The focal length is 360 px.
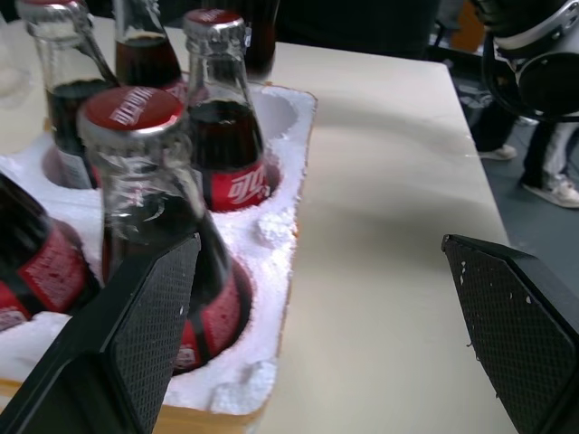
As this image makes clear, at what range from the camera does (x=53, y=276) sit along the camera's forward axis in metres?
0.148

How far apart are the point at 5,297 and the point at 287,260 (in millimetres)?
114

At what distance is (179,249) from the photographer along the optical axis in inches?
3.54

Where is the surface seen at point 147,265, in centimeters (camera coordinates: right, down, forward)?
(-2.9, 1.0, 7.2)

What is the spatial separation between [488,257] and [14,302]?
0.540 ft

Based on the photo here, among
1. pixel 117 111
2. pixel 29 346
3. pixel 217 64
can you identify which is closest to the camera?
pixel 117 111

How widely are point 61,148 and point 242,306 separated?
0.439ft

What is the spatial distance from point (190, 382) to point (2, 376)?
0.064m

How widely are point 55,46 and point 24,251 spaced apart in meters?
0.100

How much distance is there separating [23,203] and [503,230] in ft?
1.198

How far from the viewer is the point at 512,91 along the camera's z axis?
323mm

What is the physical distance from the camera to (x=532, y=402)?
0.213ft

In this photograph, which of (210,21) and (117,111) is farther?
(210,21)

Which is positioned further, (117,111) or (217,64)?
(217,64)

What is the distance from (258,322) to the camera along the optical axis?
147 mm

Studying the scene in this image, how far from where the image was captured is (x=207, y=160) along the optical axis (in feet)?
0.609

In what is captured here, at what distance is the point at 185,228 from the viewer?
0.121m

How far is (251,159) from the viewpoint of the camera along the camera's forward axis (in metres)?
0.194

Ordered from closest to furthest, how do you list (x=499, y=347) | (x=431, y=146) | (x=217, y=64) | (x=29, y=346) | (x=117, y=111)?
(x=499, y=347) < (x=117, y=111) < (x=29, y=346) < (x=217, y=64) < (x=431, y=146)

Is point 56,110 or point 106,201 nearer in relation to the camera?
point 106,201

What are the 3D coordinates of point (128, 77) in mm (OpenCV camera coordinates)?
(-113, -99, 247)

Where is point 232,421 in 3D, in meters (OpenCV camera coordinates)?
(-0.020, 0.070, 0.122)

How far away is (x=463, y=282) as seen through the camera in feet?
0.300
